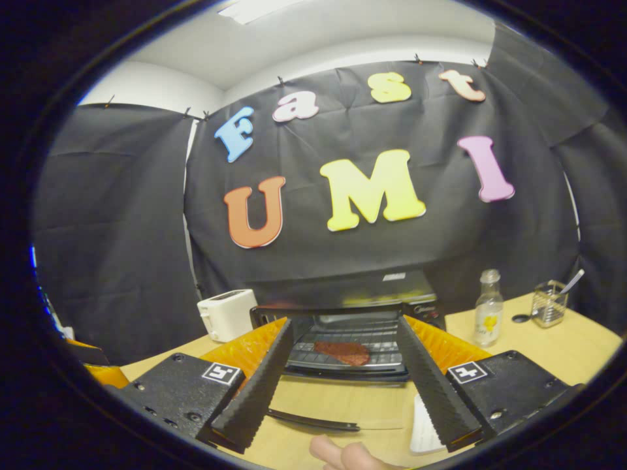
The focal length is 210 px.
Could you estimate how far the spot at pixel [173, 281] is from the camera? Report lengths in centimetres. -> ~76.5 centimetres.
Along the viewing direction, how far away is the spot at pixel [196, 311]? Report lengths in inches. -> ~30.7 inches.
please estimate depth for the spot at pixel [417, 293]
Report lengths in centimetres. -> ~30.4 centimetres.
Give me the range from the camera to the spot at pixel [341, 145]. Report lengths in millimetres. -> ~763 millimetres.
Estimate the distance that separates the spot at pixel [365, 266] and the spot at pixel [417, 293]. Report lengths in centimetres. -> ~39.1 centimetres.
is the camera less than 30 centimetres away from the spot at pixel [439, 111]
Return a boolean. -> False
